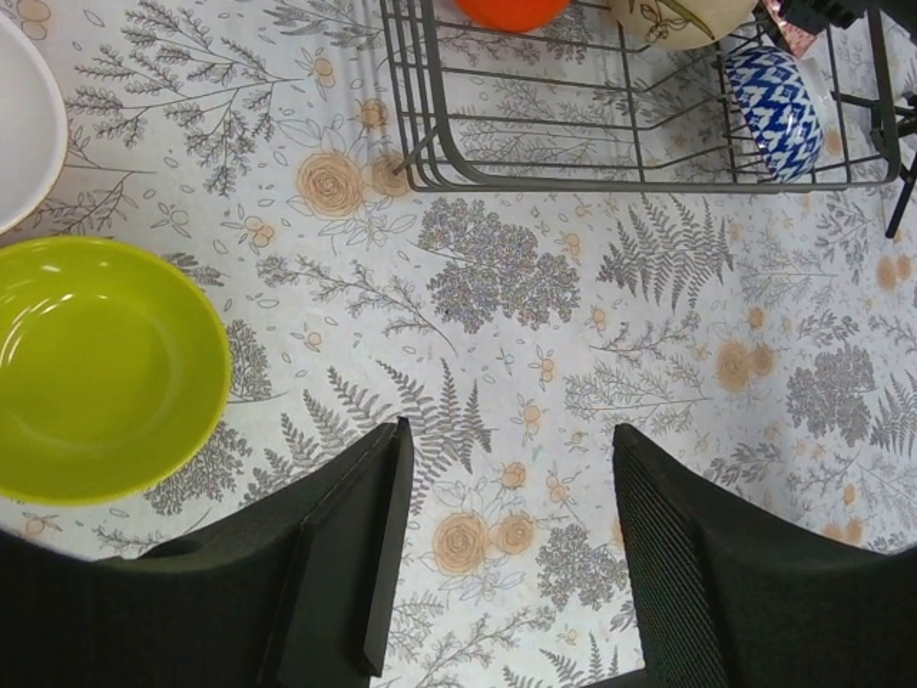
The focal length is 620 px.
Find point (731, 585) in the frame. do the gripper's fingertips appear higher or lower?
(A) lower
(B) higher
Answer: (B)
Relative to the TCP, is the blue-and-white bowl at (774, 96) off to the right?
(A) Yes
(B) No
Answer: (A)
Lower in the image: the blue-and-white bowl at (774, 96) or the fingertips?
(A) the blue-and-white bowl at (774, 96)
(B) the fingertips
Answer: (B)
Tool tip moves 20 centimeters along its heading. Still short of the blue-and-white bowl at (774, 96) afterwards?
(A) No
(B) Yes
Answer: (B)
